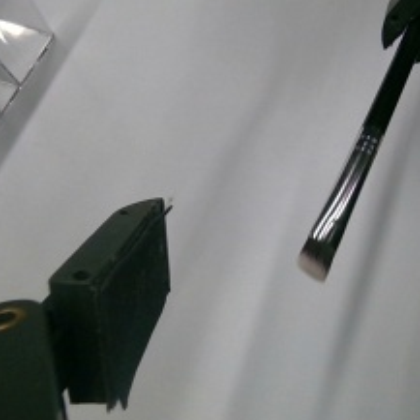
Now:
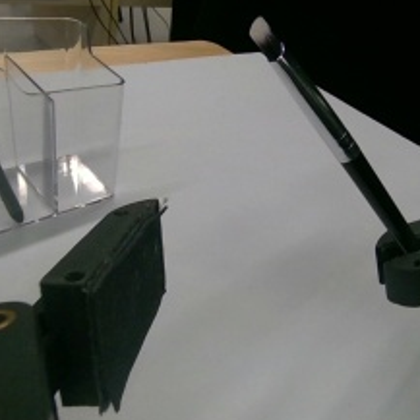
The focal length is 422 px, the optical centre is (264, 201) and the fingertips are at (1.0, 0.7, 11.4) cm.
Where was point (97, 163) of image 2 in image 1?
[9, 9]
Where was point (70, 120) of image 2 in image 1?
out of view
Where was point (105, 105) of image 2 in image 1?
out of view
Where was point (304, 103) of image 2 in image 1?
out of view
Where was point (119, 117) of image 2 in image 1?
out of view
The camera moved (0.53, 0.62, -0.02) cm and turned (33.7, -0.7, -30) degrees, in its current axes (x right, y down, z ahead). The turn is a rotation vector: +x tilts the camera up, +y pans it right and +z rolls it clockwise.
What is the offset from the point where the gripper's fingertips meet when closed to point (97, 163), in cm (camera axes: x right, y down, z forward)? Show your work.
In image 1: (9, 9)
Lens distortion: small, but the shift is too small to rely on once the turn is undone
Depth ≈ 26.2 cm
Right of the camera = (x - centre x) × depth / focal length = (97 - 264) × 26.2 / 422 = -10.4 cm
Down from the camera = (y - centre y) × depth / focal length = (163 - 201) × 26.2 / 422 = -2.4 cm
From the fingertips = (right, down, depth) - fingertips = (-10.4, -2.4, 26.2) - (1.0, 0.7, 11.4) = (-11.4, -3.1, 14.8) cm
Between the fingers? no
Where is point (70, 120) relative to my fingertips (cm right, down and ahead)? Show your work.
In image 1: out of view, so can't triangulate
Depth ≈ 23.0 cm
Right of the camera = (x - centre x) × depth / focal length = (70 - 264) × 23.0 / 422 = -10.6 cm
Down from the camera = (y - centre y) × depth / focal length = (120 - 201) × 23.0 / 422 = -4.4 cm
From the fingertips = (right, down, depth) - fingertips = (-10.6, -4.4, 23.0) - (1.0, 0.7, 11.4) = (-11.6, -5.1, 11.6) cm
Between the fingers? no
